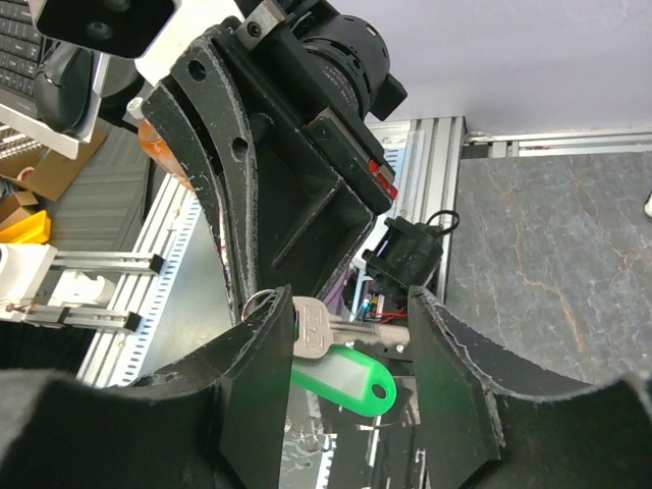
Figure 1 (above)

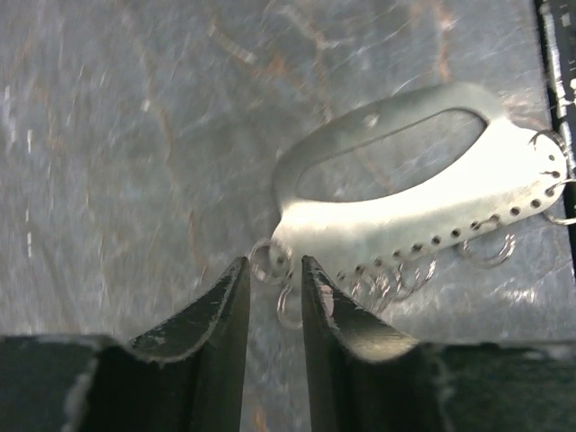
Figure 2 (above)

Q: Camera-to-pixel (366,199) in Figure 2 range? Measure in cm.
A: approximately 20.4 cm
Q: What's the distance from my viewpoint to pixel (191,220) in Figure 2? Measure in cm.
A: approximately 21.3 cm
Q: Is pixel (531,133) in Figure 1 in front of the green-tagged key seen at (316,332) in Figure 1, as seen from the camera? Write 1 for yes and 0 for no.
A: 0
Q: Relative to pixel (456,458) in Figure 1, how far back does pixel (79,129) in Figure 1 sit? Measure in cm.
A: approximately 41.6 cm
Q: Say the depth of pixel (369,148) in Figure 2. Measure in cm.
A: approximately 20.5 cm
